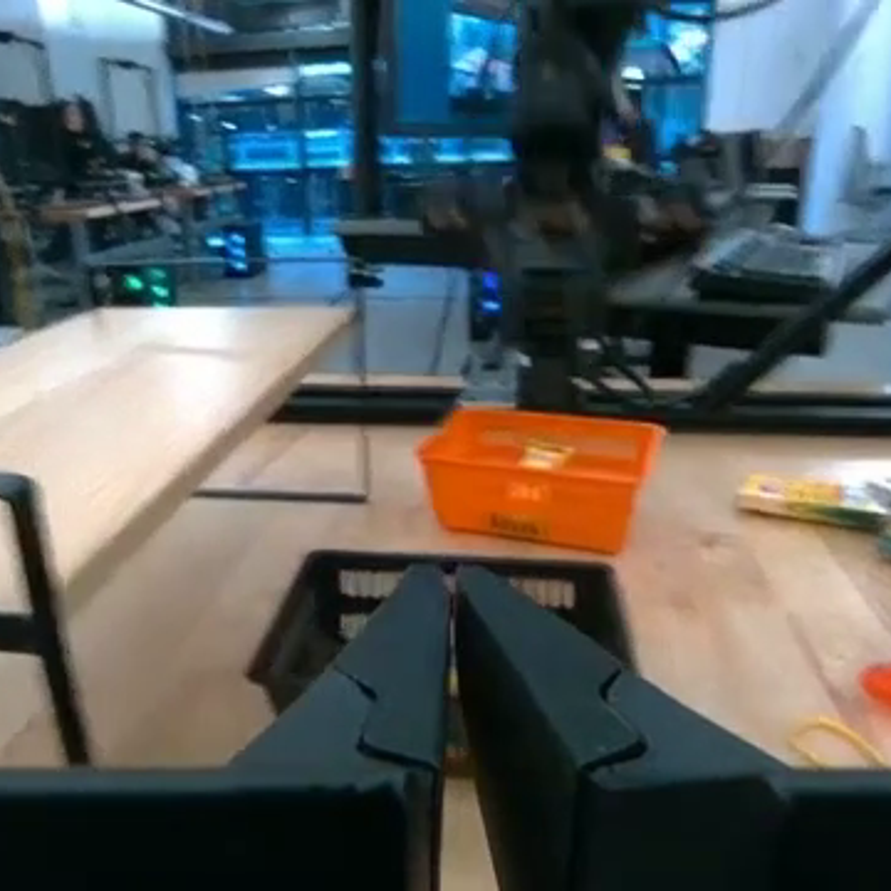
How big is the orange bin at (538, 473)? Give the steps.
Actual size ≈ 14.2 cm
Edge pixels: (420, 458), (636, 489)
Size in pixels = sqrt((636 - 420)^2 + (489 - 458)^2) = 218 px
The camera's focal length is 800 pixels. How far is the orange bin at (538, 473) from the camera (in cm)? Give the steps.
Depth = focal length * actual size / size in pixels = 800 * 14.2 / 218 = 52.1 cm
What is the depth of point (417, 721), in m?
0.065
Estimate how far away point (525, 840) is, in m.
0.075
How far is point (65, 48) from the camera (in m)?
3.973
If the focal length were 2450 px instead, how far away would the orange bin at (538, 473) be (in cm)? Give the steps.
Depth = focal length * actual size / size in pixels = 2450 * 14.2 / 218 = 159.6 cm
